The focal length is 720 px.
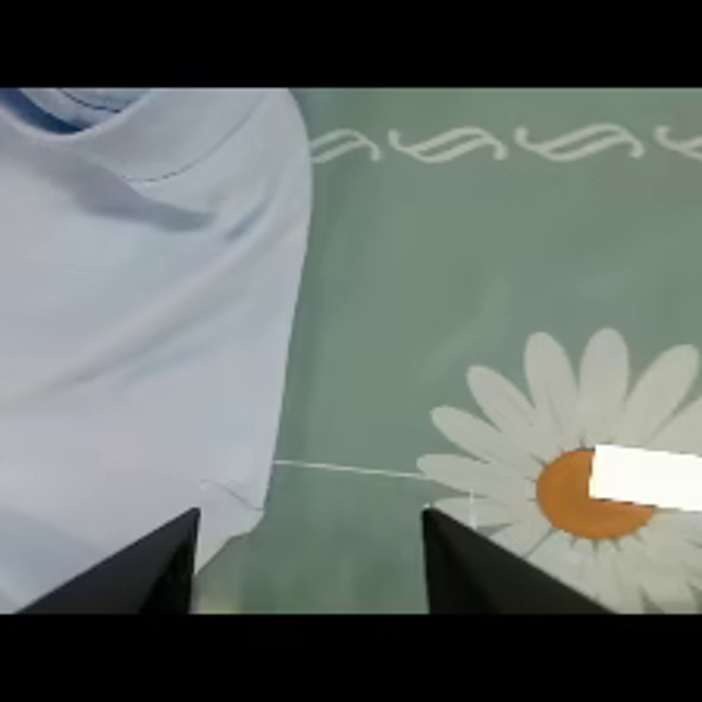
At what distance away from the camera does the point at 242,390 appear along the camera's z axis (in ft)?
0.93

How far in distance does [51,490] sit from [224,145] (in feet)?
0.61

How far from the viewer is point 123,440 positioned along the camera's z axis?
311 mm

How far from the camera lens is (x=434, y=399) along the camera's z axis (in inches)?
10.18

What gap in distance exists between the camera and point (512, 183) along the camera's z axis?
21.5 cm

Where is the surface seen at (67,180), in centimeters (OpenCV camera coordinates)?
(-8.5, -7.5, 25.6)

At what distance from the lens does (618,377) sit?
9.25 inches

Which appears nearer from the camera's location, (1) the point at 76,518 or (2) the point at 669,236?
(2) the point at 669,236

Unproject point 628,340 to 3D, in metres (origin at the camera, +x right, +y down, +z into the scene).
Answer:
(0.103, -0.016, 0.228)

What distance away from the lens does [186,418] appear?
29.6cm

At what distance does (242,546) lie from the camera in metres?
0.32

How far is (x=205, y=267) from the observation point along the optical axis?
26.0 centimetres

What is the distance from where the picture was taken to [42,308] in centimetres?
29.0

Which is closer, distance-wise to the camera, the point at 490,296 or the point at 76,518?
the point at 490,296

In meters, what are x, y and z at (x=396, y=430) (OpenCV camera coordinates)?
(0.034, 0.015, 0.269)

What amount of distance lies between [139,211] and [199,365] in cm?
6.3

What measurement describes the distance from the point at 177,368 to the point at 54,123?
98 mm

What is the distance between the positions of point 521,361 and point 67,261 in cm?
17.2

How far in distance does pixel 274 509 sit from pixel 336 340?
88mm

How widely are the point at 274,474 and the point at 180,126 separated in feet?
0.46

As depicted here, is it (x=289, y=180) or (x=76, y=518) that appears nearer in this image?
(x=289, y=180)
